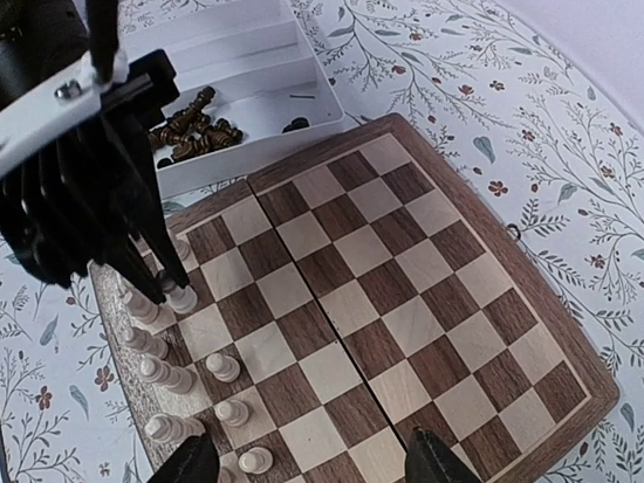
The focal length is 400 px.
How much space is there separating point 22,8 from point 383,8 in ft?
1.513

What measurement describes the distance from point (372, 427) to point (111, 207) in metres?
0.193

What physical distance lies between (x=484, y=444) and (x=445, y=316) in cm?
8.5

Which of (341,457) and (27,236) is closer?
(27,236)

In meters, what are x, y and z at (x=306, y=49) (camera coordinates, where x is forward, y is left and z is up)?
(0.387, 0.015, 0.202)

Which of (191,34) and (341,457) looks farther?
(191,34)

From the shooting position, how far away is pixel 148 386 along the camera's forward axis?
22.9cm

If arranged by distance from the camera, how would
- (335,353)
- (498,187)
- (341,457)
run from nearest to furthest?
1. (341,457)
2. (335,353)
3. (498,187)

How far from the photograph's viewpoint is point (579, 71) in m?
0.395

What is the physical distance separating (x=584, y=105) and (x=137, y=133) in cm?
44.3

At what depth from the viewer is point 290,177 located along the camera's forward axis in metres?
0.300

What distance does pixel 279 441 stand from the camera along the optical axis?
0.211 metres

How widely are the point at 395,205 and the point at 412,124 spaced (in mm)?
114

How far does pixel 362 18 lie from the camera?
452 mm

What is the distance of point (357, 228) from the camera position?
10.84 inches

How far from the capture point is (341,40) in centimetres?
42.7

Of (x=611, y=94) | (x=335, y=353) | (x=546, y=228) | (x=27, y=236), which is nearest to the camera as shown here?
(x=27, y=236)

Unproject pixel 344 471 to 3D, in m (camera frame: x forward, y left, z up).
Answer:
(0.201, -0.014, -0.130)

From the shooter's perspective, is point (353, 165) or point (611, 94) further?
point (611, 94)

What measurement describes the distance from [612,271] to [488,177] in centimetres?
13.6

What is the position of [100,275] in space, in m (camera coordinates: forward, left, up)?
(0.271, 0.169, -0.025)

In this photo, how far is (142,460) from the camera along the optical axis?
0.227 m

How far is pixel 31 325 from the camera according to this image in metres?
0.278
